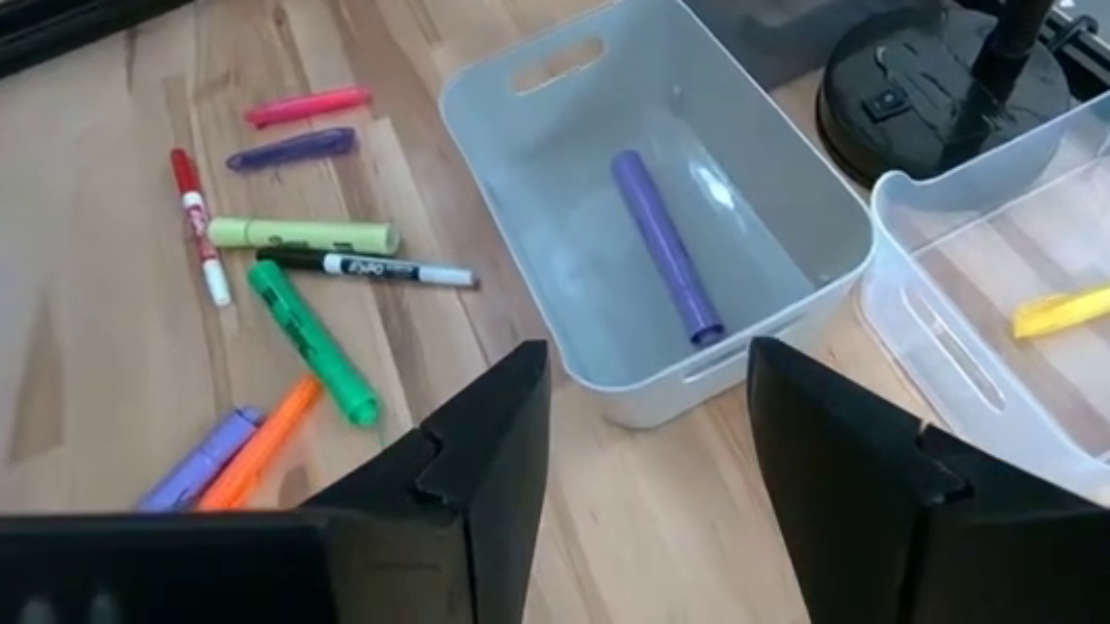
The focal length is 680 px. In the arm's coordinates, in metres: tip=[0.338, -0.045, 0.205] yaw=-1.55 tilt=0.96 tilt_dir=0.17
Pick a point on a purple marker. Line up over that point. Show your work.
Purple marker: at (666, 244)
Going straight down, the gripper lands at: (715, 569)
Gap right in the image ≈ -0.011 m
Gap up in the image ≈ 0.151 m
Image right, in the arm's axes = (cos(yaw), sin(yaw)) = (cos(-1.55), sin(-1.55)) = (0.021, -1.000)
Image up, in the arm's axes = (-sin(yaw), cos(yaw)) = (1.000, 0.021)
Move = gap right × image right + gap up × image up = -0.011 × (0.021, -1.000) + 0.151 × (1.000, 0.021) = (0.151, 0.014) m
Goal = tip + move = (0.338, -0.045) + (0.151, 0.014) = (0.489, -0.031) m
Distance to move = √(0.151² + 0.014²) = 0.152 m
Lined up before the move (within 0.02 m)? 0.152 ≥ 0.02, so no
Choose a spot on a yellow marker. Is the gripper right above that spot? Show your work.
Yellow marker: at (1100, 300)
Going straight down, the gripper lands at: (715, 569)
Gap right in the image ≈ 0.184 m
Gap up in the image ≈ 0.107 m
Image right, in the arm's axes = (cos(yaw), sin(yaw)) = (cos(-1.55), sin(-1.55)) = (0.021, -1.000)
Image up, in the arm's axes = (-sin(yaw), cos(yaw)) = (1.000, 0.021)
Move = gap right × image right + gap up × image up = 0.184 × (0.021, -1.000) + 0.107 × (1.000, 0.021) = (0.111, -0.182) m
Goal = tip + move = (0.338, -0.045) + (0.111, -0.182) = (0.449, -0.227) m
Distance to move = √(0.111² + (-0.182)²) = 0.213 m
Lined up (within 0.02 m)? 0.213 ≥ 0.02, so no
